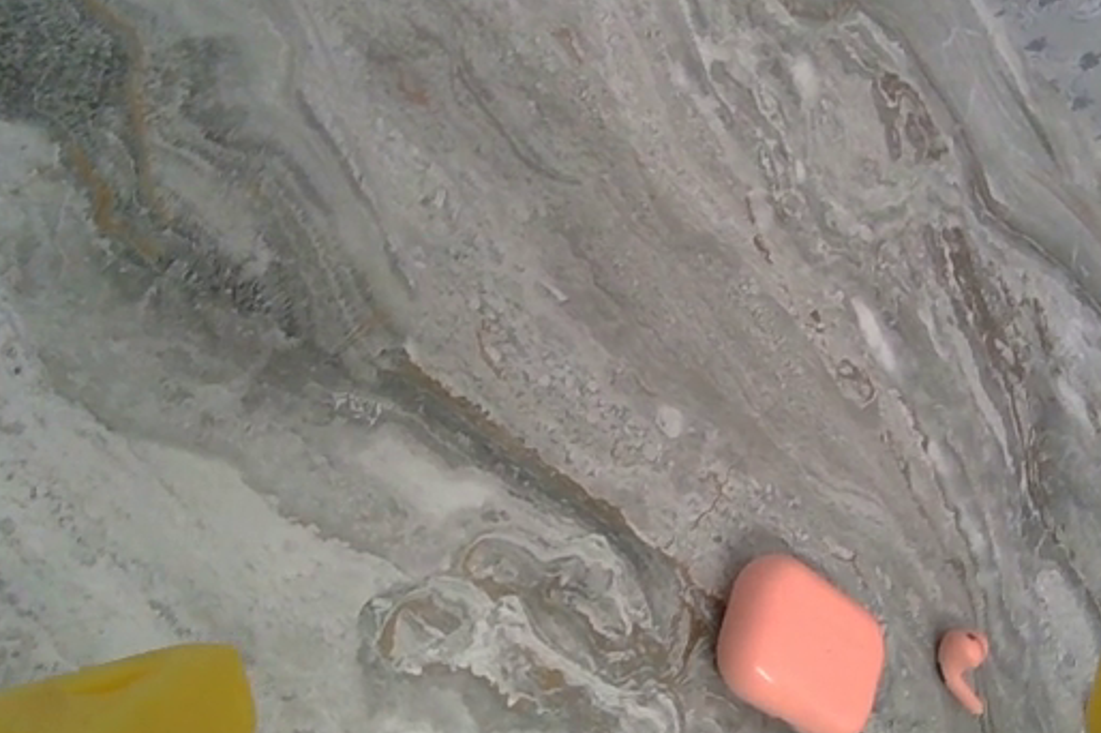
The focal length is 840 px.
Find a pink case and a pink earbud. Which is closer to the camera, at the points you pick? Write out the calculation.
Pink case: at (800, 648), depth ≈ 24.7 cm
Pink earbud: at (964, 667), depth ≈ 30.7 cm
Depths: 24.7 < 30.7
Closer to the camera: pink case
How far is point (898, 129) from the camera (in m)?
0.383
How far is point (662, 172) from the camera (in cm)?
28.6
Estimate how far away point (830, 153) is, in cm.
34.6
